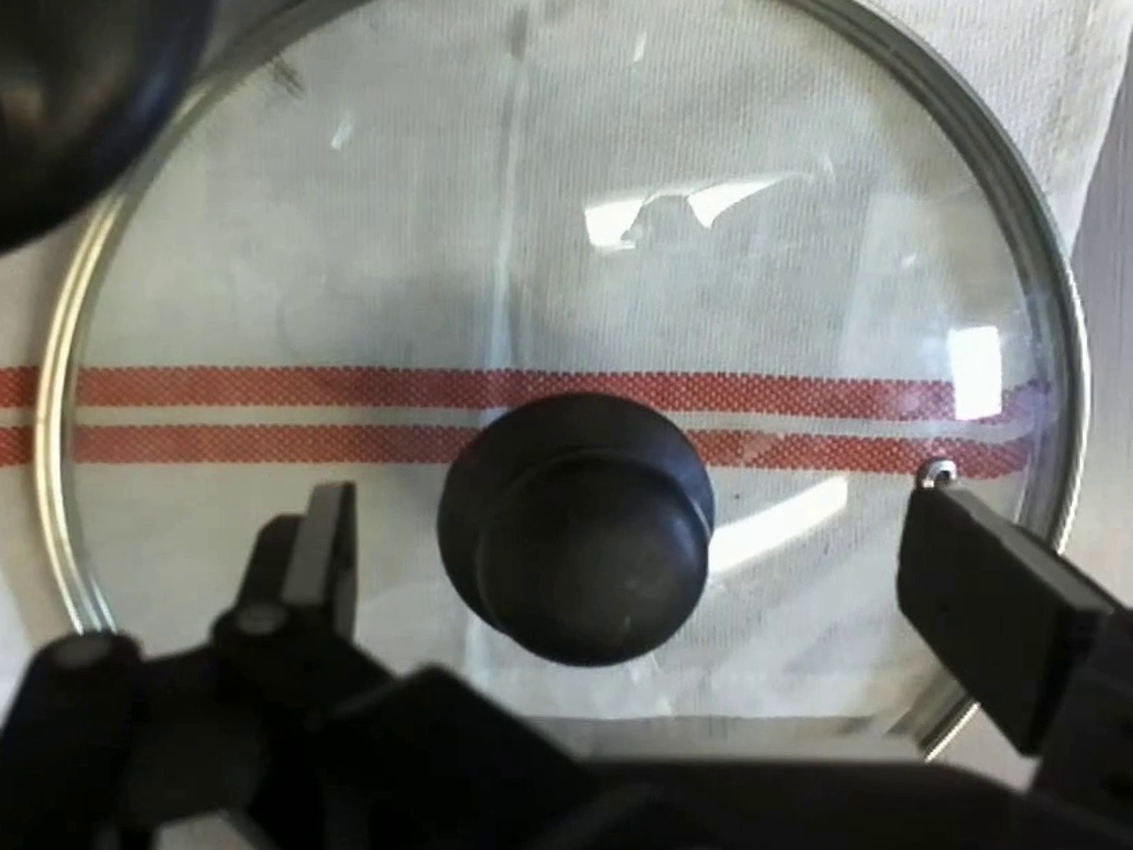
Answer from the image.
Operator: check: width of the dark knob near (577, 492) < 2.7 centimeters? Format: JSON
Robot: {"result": false}
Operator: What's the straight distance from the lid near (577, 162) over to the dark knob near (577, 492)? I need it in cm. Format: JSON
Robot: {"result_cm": 8.4}
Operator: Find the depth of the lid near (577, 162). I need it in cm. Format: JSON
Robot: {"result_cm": 22.6}
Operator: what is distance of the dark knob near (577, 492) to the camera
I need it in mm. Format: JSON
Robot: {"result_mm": 183}
